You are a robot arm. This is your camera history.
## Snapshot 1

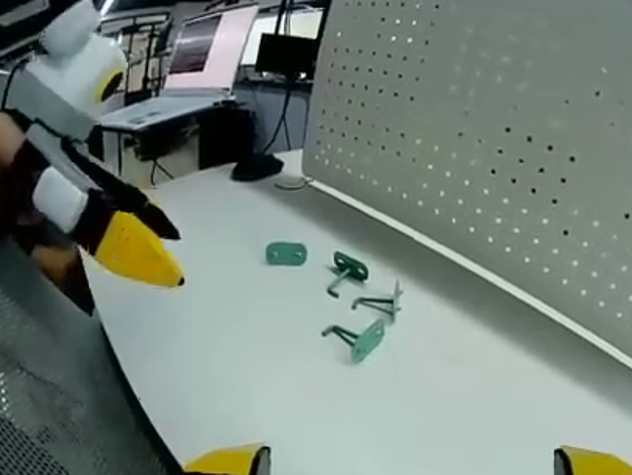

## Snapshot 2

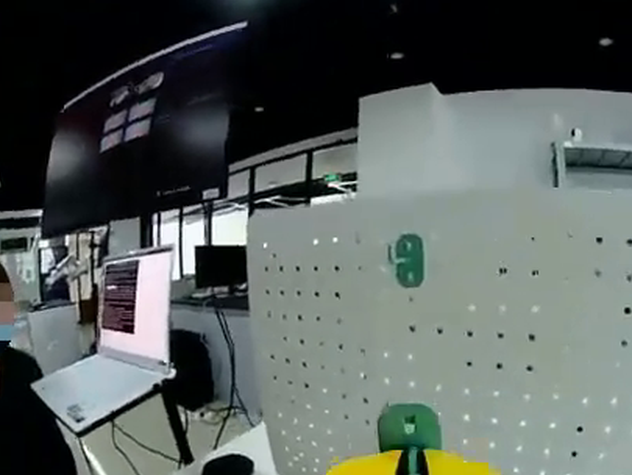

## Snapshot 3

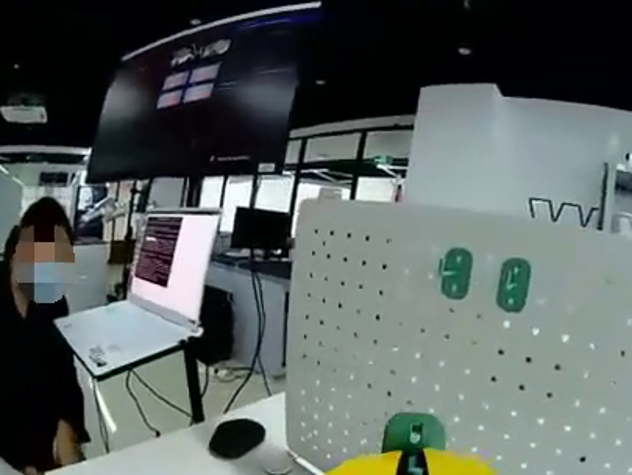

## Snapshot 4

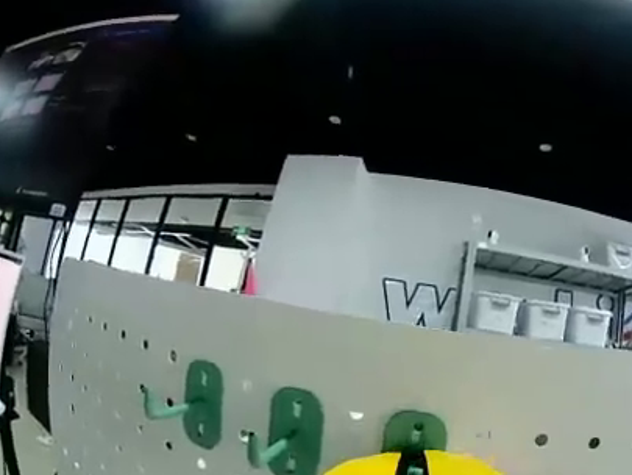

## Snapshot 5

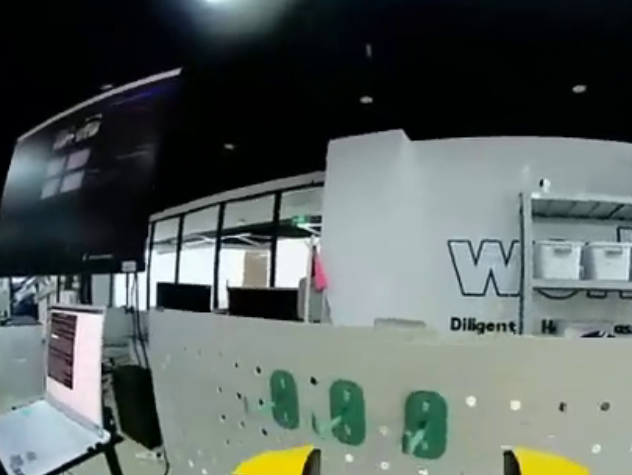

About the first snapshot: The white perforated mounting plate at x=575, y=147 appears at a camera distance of 25 centimeters.
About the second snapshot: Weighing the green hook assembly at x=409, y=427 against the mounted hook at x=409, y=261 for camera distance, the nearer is the green hook assembly.
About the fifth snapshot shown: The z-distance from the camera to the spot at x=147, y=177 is 48 centimeters.
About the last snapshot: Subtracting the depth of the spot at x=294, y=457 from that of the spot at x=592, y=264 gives 142 centimeters.
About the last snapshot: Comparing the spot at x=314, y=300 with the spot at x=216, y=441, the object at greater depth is the spot at x=314, y=300.
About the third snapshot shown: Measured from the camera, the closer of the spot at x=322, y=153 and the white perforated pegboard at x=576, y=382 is the white perforated pegboard at x=576, y=382.
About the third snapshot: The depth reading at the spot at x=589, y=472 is 15 centimeters.
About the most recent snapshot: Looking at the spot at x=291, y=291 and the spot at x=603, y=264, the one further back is the spot at x=291, y=291.
